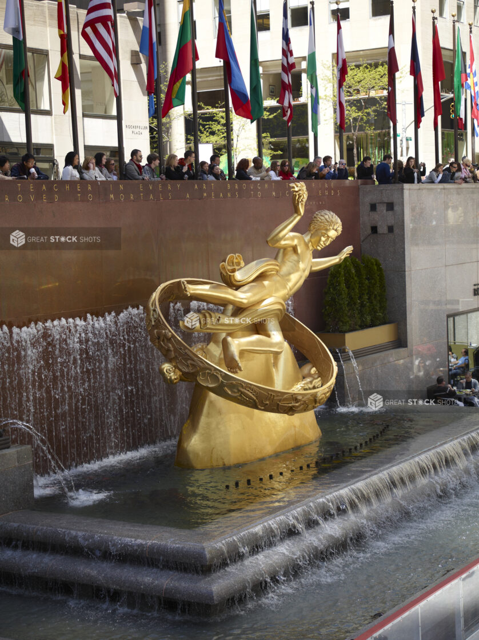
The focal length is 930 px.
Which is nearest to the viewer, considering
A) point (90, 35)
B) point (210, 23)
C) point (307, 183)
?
point (90, 35)

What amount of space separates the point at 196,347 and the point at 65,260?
211 centimetres

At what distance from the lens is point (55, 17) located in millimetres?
34562

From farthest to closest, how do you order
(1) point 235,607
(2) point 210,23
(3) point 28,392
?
1. (2) point 210,23
2. (3) point 28,392
3. (1) point 235,607

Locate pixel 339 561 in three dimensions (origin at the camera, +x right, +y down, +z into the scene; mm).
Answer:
(1026, 2471, 9539)

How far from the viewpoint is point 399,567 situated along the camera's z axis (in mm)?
9344

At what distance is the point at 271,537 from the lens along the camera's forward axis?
30.1 ft

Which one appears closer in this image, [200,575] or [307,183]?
[200,575]

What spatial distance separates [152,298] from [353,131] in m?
39.9

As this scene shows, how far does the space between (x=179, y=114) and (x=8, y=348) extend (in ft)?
122

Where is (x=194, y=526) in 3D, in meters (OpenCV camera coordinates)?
(-0.45, 2.07, 9.35)

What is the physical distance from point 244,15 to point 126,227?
4063 centimetres

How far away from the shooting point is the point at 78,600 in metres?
8.73

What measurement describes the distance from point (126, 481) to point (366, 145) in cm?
4097

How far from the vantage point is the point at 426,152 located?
4697 cm

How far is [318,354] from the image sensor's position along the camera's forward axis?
13078mm

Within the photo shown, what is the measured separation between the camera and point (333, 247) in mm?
17750

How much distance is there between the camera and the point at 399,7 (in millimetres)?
47812

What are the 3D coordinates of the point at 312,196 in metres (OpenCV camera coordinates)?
(1.35, -2.26, 17.08)

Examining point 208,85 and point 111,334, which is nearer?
point 111,334

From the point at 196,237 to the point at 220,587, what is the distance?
7.24 meters

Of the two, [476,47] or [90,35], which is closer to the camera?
[90,35]

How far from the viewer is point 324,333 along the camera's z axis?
55.4 feet
